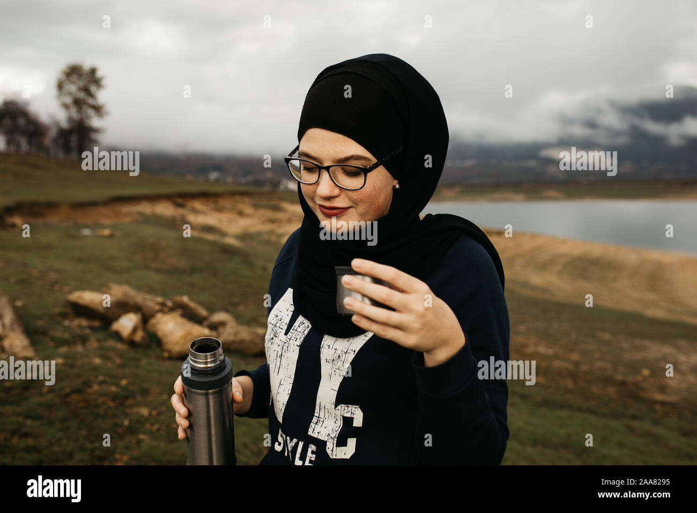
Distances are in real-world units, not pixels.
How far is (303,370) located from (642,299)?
92.8ft

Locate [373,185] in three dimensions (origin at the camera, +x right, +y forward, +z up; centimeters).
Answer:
(10, 166, 28)

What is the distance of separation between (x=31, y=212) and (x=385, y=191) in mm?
21081

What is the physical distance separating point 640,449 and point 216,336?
7123mm

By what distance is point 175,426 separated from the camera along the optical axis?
16.6ft

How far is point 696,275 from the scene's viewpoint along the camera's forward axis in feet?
106

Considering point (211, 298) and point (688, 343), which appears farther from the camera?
point (688, 343)

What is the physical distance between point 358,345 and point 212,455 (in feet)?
2.45

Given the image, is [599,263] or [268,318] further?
[599,263]

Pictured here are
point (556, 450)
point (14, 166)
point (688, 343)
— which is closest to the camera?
point (556, 450)

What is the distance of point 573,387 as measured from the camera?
912cm

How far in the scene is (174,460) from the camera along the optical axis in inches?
177

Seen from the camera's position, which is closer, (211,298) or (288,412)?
(288,412)

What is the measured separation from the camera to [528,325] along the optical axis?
13453mm

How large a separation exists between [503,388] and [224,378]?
1.04 metres

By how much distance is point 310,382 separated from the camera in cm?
175

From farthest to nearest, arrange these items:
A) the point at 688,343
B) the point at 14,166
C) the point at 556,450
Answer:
the point at 14,166, the point at 688,343, the point at 556,450

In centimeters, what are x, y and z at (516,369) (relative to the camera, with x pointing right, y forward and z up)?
(392, 1001, -264)

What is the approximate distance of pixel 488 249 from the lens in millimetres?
1807

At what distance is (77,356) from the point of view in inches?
233

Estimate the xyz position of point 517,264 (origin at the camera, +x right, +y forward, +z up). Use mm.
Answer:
(12475, 31609, -615)

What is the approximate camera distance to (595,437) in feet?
22.8

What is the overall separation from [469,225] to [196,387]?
1.27 m
